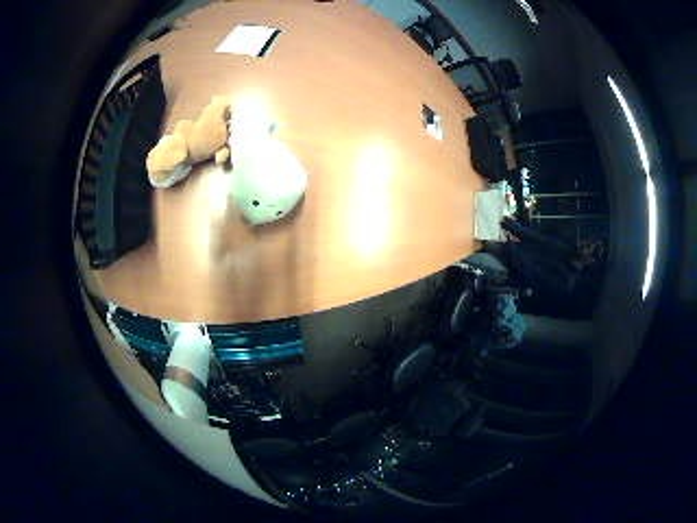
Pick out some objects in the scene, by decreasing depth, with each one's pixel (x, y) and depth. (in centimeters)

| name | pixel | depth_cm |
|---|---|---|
| office chair | [486, 149] | 85.1 |
| small white card | [432, 120] | 67.4 |

